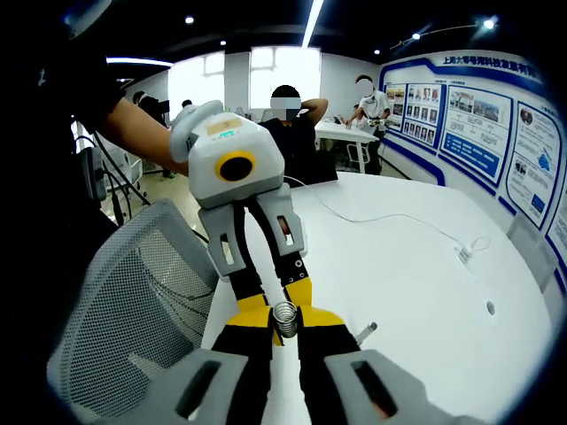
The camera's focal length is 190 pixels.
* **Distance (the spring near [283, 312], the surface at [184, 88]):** 534 cm
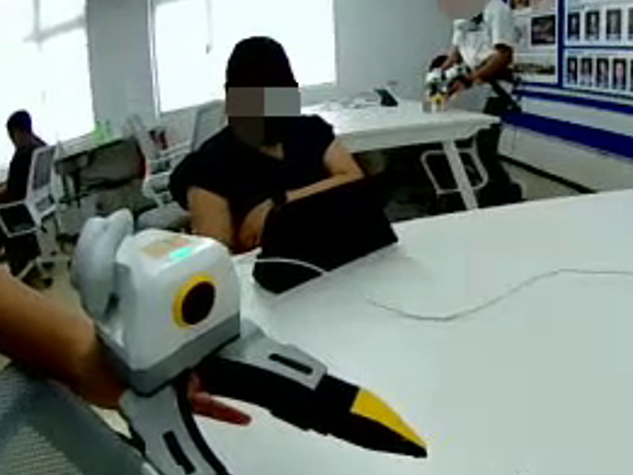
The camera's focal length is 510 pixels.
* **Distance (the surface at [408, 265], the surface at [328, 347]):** 22 cm
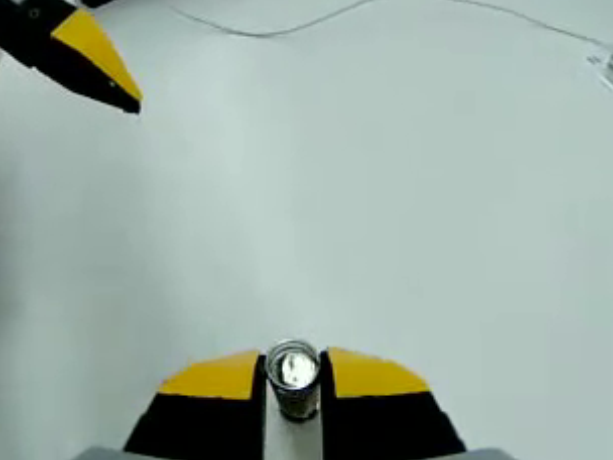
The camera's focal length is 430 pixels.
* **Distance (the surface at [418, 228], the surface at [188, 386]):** 16 cm
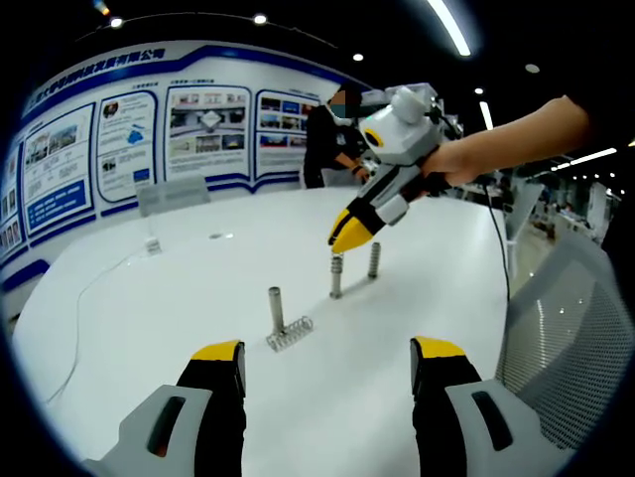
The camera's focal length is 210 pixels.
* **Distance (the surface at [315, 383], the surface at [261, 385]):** 5 cm
